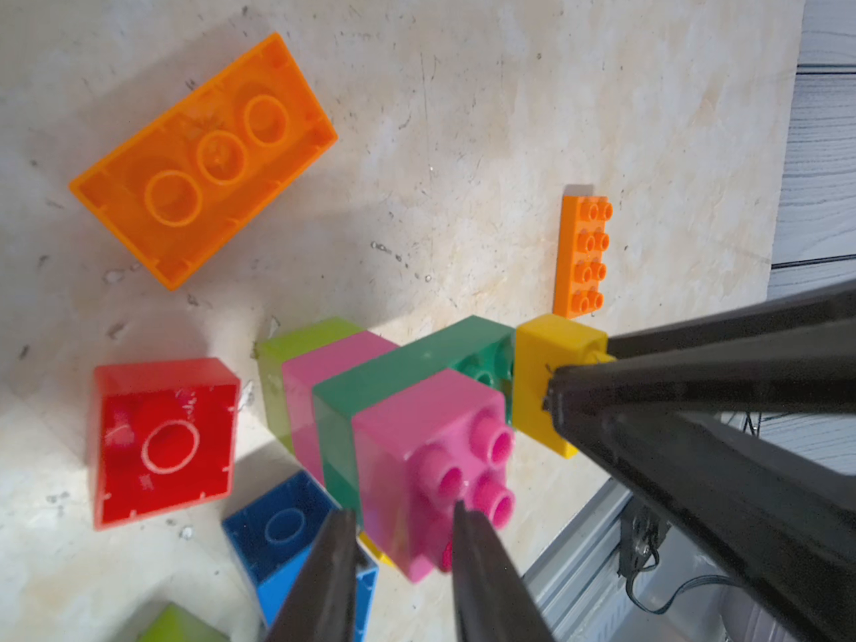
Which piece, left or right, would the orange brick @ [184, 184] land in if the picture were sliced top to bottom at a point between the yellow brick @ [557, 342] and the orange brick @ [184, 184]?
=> Left.
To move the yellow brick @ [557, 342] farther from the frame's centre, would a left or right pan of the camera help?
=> Left.
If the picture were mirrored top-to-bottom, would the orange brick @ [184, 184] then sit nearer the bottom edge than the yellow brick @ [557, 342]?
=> Yes.
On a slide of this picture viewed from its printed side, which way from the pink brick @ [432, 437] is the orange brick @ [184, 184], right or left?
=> Left.
